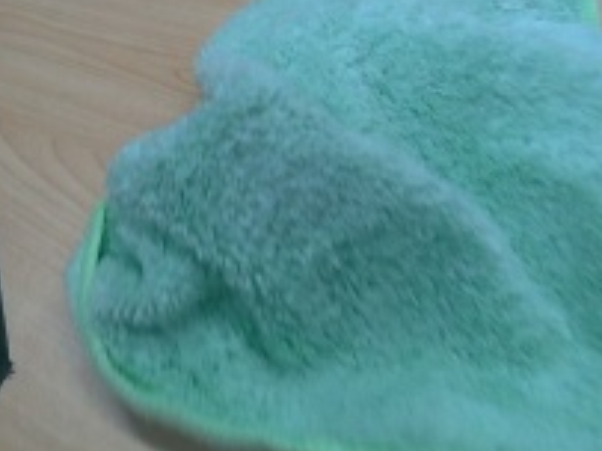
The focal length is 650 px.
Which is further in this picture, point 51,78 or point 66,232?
point 51,78

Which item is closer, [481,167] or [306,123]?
[306,123]

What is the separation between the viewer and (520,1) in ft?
0.749

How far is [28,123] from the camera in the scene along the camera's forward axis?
24.7 cm

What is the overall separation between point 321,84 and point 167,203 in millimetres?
63

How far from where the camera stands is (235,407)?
165mm

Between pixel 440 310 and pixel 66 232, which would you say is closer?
pixel 440 310

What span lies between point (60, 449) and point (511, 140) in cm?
15.1

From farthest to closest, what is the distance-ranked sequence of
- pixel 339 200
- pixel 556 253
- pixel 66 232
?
pixel 66 232 > pixel 556 253 > pixel 339 200

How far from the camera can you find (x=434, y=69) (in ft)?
0.637

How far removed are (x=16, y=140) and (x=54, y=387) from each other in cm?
10.7

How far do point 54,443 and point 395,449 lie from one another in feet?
0.296

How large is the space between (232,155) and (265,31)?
7.5 centimetres

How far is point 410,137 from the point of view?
19.1 cm

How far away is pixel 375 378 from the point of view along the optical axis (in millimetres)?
165

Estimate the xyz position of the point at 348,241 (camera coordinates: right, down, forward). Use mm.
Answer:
(11, 4, 157)

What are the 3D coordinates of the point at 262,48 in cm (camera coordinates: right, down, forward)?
(-1.3, -5.7, 20.7)

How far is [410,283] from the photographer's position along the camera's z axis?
164 mm

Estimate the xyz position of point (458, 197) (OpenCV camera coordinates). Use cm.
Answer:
(3.9, -0.7, 16.4)

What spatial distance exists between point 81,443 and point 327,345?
0.071m

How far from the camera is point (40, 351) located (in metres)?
0.188

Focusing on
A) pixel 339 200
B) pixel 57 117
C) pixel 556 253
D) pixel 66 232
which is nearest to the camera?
pixel 339 200

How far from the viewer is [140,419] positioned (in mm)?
174
